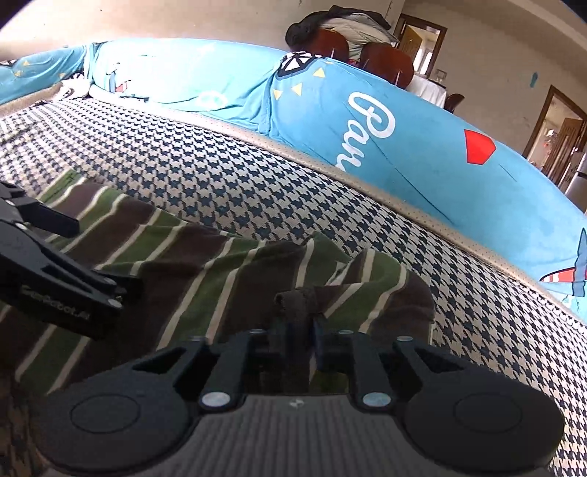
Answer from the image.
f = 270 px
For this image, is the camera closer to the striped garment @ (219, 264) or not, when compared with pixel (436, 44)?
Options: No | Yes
Yes
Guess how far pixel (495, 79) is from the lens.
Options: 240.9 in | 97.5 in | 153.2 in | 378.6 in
97.5 in
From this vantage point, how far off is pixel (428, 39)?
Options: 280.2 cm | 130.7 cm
280.2 cm
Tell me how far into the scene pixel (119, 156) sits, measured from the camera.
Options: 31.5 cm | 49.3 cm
31.5 cm
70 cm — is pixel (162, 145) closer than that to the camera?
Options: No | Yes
Yes
